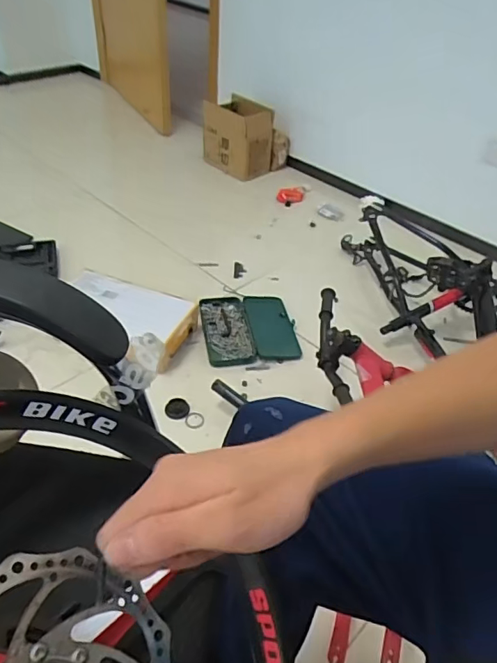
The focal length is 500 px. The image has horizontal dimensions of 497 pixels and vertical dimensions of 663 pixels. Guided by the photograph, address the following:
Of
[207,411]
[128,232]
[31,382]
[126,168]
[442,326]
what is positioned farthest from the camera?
[126,168]

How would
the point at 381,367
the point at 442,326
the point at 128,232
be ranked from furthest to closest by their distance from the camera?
the point at 128,232 → the point at 442,326 → the point at 381,367

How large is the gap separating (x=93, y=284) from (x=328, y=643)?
3.131ft

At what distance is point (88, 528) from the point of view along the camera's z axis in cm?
45.1

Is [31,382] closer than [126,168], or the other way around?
[31,382]

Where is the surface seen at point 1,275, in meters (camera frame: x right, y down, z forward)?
(-0.189, -0.043, 0.381)

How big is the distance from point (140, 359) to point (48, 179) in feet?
5.209

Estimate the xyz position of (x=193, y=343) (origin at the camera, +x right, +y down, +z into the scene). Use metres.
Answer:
(-0.143, 0.032, 1.299)

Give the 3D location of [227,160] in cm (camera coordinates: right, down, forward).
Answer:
(-8.4, -68.0, 197.5)

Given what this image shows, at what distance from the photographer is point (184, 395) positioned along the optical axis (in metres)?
1.158

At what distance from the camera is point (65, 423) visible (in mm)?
418

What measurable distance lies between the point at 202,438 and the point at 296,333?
425mm

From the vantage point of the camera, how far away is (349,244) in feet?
5.409

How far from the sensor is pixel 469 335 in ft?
4.970

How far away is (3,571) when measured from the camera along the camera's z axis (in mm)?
292

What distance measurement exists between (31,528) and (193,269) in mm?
1150

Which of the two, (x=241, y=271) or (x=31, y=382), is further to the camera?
(x=241, y=271)

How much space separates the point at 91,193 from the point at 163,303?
0.719 metres

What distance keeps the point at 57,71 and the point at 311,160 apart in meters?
1.365

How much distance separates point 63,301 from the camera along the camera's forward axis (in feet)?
1.285

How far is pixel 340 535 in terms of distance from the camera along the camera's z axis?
1.434 ft

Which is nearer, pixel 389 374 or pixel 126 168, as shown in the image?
pixel 389 374

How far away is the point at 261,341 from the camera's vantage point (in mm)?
1298
